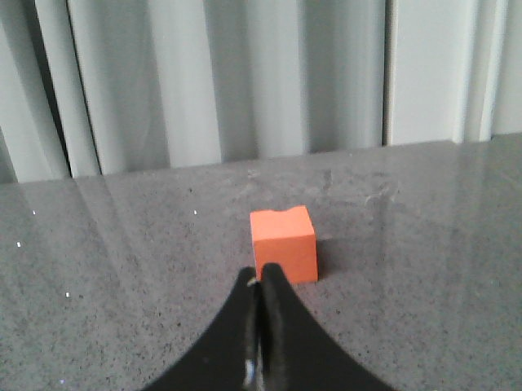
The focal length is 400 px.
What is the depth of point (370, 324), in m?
0.34
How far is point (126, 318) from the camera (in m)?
0.39
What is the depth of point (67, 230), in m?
0.58
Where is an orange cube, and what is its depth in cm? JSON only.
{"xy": [283, 235], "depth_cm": 38.1}
